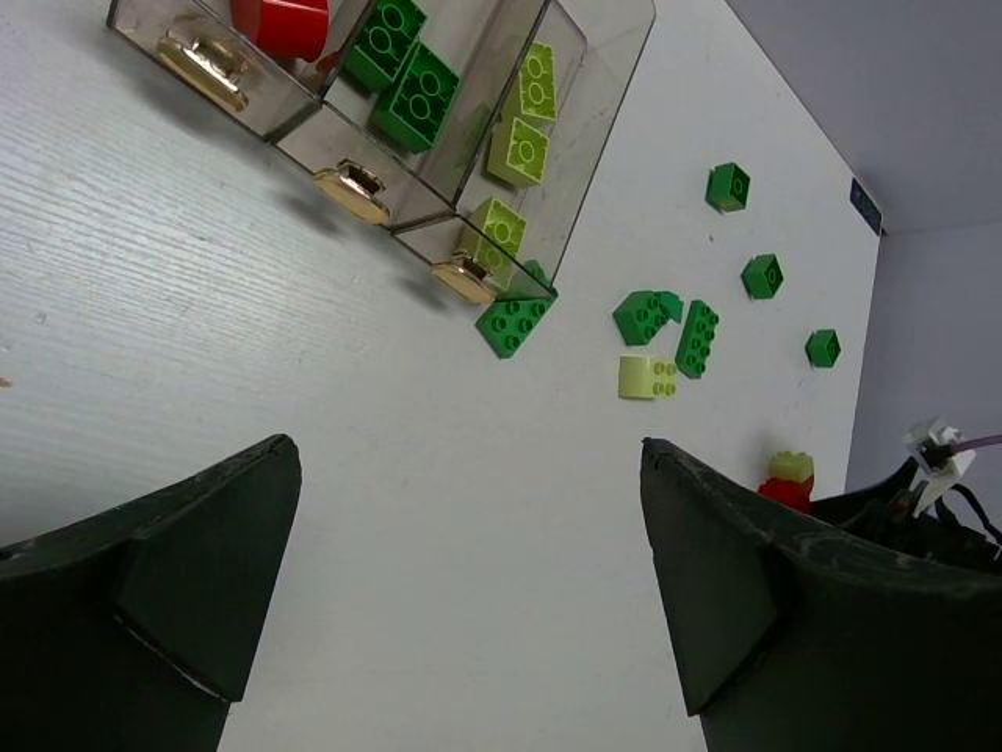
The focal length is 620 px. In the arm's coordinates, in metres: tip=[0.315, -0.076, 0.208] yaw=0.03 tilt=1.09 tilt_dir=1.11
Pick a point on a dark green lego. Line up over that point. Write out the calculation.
Dark green lego: at (700, 325)
Spot straight below the gripper: (212, 420)
Gap right in the image ≈ 0.399 m
Gap up in the image ≈ 0.071 m
Image right, in the arm's axes = (cos(yaw), sin(yaw)) = (cos(0.03), sin(0.03)) = (1.000, 0.030)
Image up, in the arm's axes = (-sin(yaw), cos(yaw)) = (-0.030, 1.000)
Move = gap right × image right + gap up × image up = 0.399 × (1.000, 0.030) + 0.071 × (-0.030, 1.000) = (0.397, 0.083) m
Target = tip + move = (0.315, -0.076) + (0.397, 0.083) = (0.712, 0.007) m
Distance to move = √(0.397² + 0.083²) = 0.406 m
Lined up before the move (within 0.02 m)? 0.406 ≥ 0.02, so no
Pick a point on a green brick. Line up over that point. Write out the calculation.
Green brick: at (412, 110)
Spot straight below the gripper: (212, 420)
Gap right in the image ≈ 0.098 m
Gap up in the image ≈ 0.172 m
Image right, in the arm's axes = (cos(yaw), sin(yaw)) = (cos(0.03), sin(0.03)) = (1.000, 0.030)
Image up, in the arm's axes = (-sin(yaw), cos(yaw)) = (-0.030, 1.000)
Move = gap right × image right + gap up × image up = 0.098 × (1.000, 0.030) + 0.172 × (-0.030, 1.000) = (0.093, 0.175) m
Target = tip + move = (0.315, -0.076) + (0.093, 0.175) = (0.408, 0.099) m
Distance to move = √(0.093² + 0.175²) = 0.198 m
Lined up before the move (within 0.02 m)? 0.198 ≥ 0.02, so no
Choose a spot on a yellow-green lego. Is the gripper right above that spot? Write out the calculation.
Yellow-green lego: at (645, 376)
Spot straight below the gripper: (212, 420)
Gap right in the image ≈ 0.315 m
Gap up in the image ≈ 0.025 m
Image right, in the arm's axes = (cos(yaw), sin(yaw)) = (cos(0.03), sin(0.03)) = (1.000, 0.030)
Image up, in the arm's axes = (-sin(yaw), cos(yaw)) = (-0.030, 1.000)
Move = gap right × image right + gap up × image up = 0.315 × (1.000, 0.030) + 0.025 × (-0.030, 1.000) = (0.314, 0.034) m
Target = tip + move = (0.315, -0.076) + (0.314, 0.034) = (0.629, -0.042) m
Distance to move = √(0.314² + 0.034²) = 0.316 m
Lined up (within 0.02 m)? 0.316 ≥ 0.02, so no
